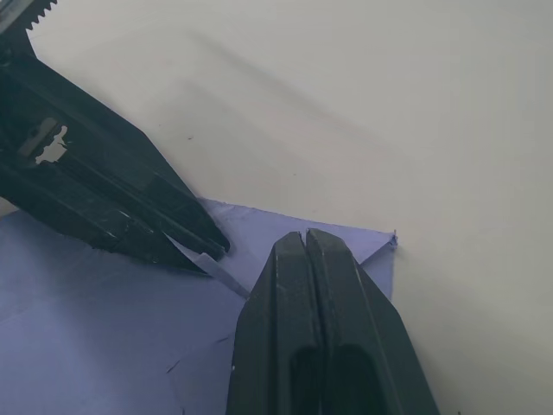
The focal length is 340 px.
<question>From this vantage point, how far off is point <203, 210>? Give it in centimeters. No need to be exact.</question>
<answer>~10 cm.</answer>
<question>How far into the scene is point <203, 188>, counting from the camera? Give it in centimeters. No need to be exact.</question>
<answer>~12 cm.</answer>
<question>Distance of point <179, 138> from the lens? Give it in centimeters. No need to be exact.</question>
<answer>~14 cm.</answer>
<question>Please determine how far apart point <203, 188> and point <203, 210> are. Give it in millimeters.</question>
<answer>~19 mm.</answer>
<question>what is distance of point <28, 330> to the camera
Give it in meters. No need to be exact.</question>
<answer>~0.10 m.</answer>
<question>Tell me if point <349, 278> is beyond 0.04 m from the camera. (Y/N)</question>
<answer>Y.</answer>
